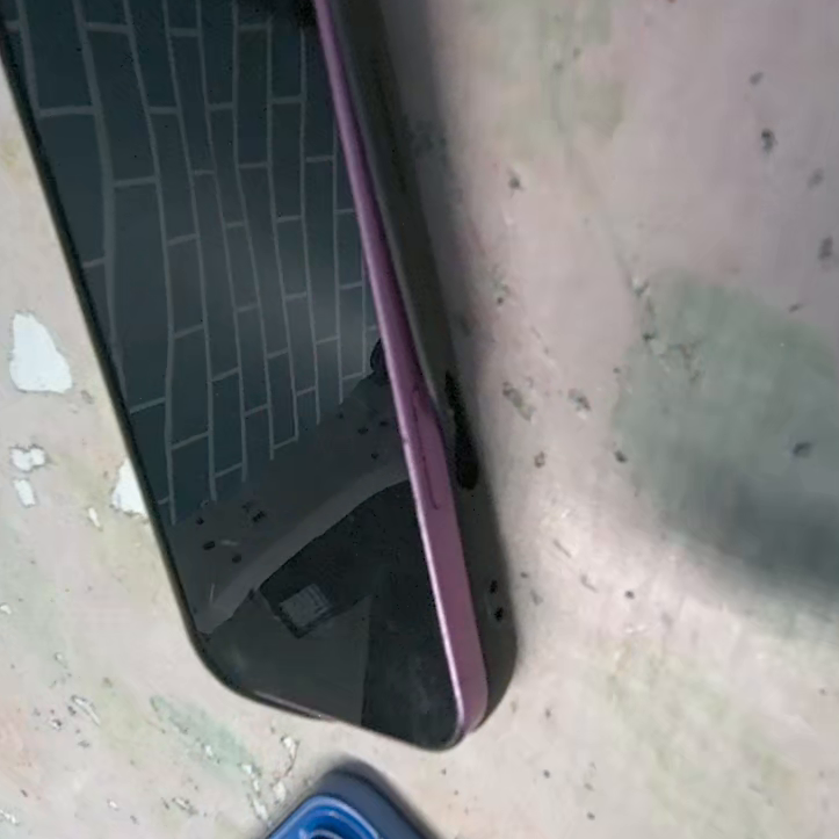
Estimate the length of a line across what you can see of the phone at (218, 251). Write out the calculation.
Physical size ≈ 5.5 cm
Edge pixels: (76, 283), (420, 208)
Apparent size = √((420 − 76)² + (283 − 208)²) = 352 px
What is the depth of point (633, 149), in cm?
10.0
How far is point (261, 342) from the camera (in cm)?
12.4
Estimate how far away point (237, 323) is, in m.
0.12
